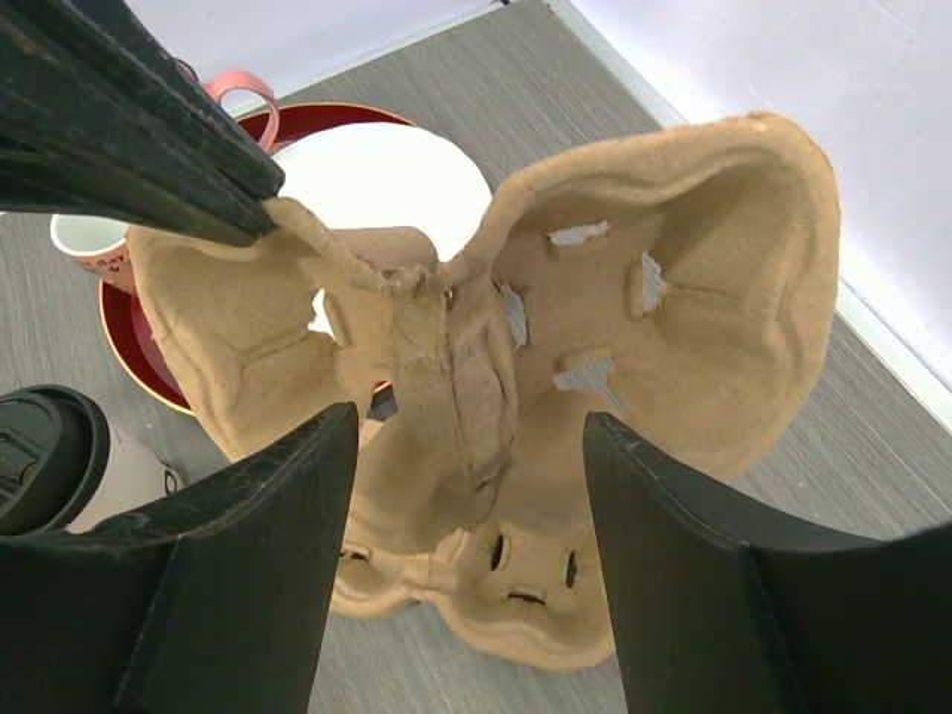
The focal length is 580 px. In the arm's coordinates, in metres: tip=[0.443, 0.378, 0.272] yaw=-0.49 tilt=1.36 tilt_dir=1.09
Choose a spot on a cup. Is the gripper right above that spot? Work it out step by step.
Cup: pixel (75, 472)
Spot straight below the gripper: (467, 426)
Gap right in the image ≈ -0.206 m
Gap up in the image ≈ 0.029 m, after correcting for the viewing angle (in raw pixels, the point is below the landing spot)
Image right, in the arm's axes = (cos(yaw), sin(yaw)) = (cos(-0.49), sin(-0.49)) = (0.882, -0.471)
Image up, in the arm's axes = (-sin(yaw), cos(yaw)) = (0.471, 0.882)
Move = gap right × image right + gap up × image up = -0.206 × (0.882, -0.471) + 0.029 × (0.471, 0.882) = (-0.168, 0.123) m
Target = tip + move = (0.443, 0.378) + (-0.168, 0.123) = (0.275, 0.501) m
Distance to move = √((-0.168)² + 0.123²) = 0.208 m
Lined up (within 0.02 m)? 0.208 ≥ 0.02, so no
